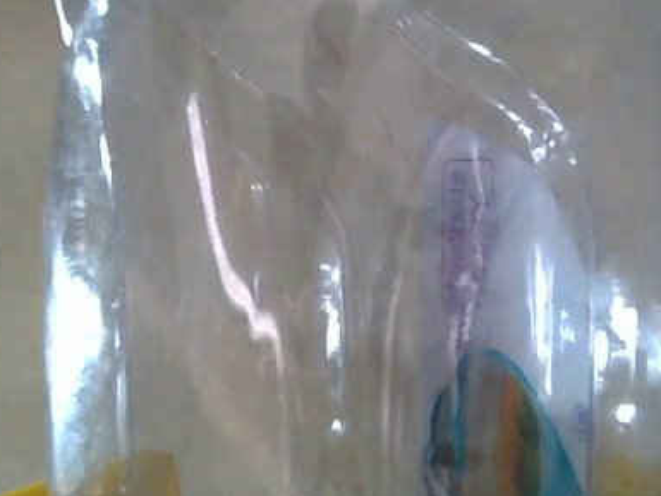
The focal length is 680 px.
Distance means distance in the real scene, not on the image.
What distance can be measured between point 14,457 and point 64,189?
0.066 metres

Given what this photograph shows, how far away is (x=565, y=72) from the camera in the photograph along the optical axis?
14.1cm

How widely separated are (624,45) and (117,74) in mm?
116

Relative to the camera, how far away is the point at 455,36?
0.147m

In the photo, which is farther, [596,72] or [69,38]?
[69,38]

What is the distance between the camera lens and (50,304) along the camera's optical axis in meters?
0.166

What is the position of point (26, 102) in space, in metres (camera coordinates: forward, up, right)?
(0.169, 0.037, -0.076)

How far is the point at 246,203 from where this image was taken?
0.155m

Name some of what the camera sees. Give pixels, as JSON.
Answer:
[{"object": "clear crushed bottle", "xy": [359, 248]}]

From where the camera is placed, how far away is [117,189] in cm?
16.3

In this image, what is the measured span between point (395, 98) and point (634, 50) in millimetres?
51

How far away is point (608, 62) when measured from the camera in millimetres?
139

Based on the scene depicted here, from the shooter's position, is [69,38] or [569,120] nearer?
[569,120]

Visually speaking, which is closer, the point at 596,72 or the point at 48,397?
the point at 596,72

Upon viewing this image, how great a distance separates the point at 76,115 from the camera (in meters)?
0.166

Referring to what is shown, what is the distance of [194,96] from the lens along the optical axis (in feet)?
0.522

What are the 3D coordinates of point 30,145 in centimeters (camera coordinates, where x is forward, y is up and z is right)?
(16.9, 2.6, -7.5)

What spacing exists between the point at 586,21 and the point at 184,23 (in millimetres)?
92
